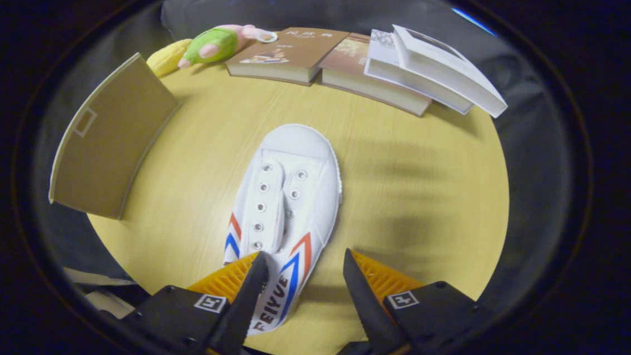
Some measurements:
distance from the spot at x=238, y=167 to the spot at x=286, y=100? Give it in centimetres.
Approximately 12.9 cm

The spot at x=310, y=208 is how far from the camera? Give it in centimetres.
Approximately 15.2 cm

Is the spot at x=278, y=79 more than 20 cm from where the picture was taken?
Yep

I need to know which of the spot at x=286, y=100 and the spot at x=238, y=167 is farther from the camera.
The spot at x=286, y=100

